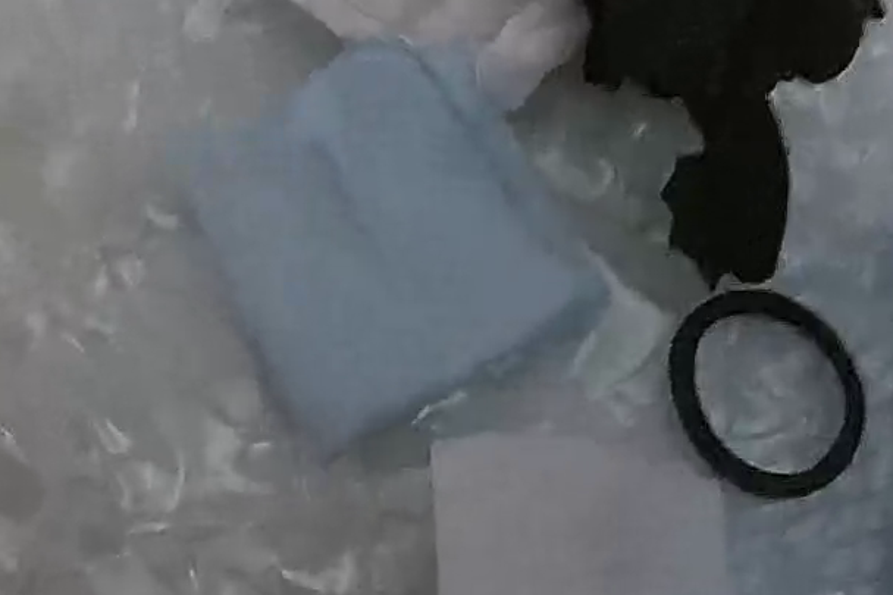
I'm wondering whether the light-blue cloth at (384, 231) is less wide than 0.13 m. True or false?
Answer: true
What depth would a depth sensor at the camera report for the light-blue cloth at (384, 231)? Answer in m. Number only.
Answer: 0.189
